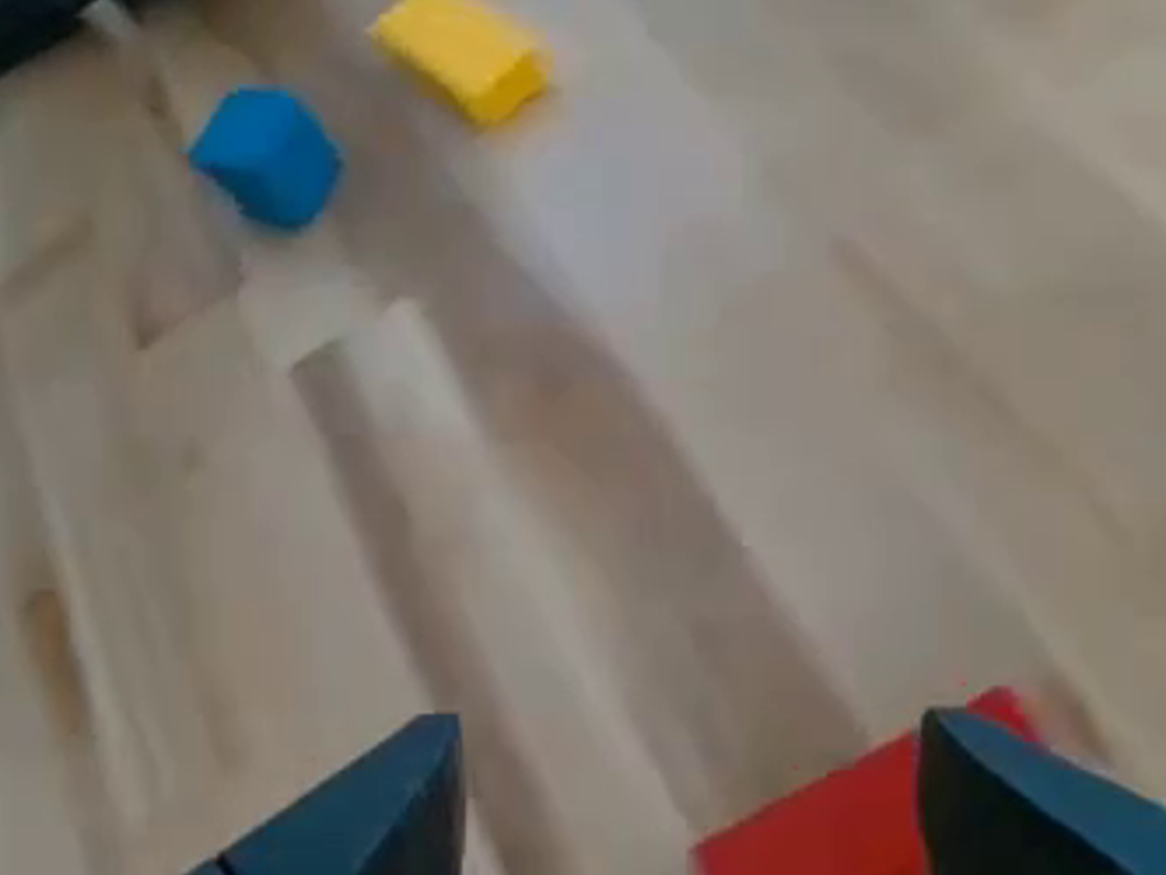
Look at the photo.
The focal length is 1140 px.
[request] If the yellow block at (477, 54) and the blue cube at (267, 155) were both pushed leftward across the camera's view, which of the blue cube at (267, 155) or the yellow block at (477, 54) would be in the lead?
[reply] The blue cube
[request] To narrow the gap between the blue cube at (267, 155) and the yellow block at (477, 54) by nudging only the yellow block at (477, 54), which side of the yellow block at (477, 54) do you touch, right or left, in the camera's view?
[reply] Right
